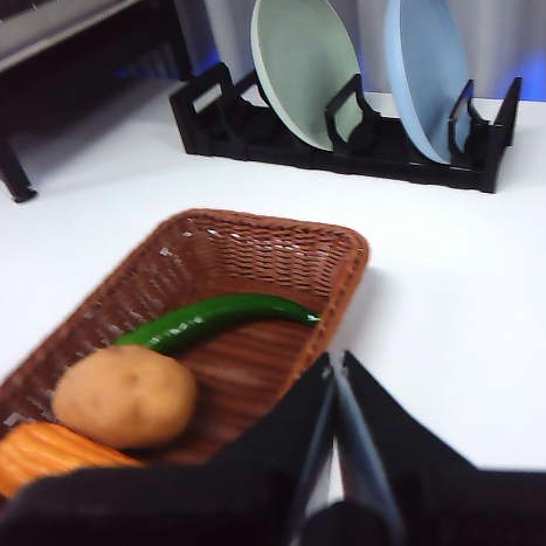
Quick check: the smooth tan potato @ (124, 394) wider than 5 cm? yep
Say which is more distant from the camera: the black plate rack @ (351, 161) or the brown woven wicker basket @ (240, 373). black plate rack
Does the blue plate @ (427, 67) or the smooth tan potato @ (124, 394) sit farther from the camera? blue plate
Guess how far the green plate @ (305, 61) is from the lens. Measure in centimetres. 64.3
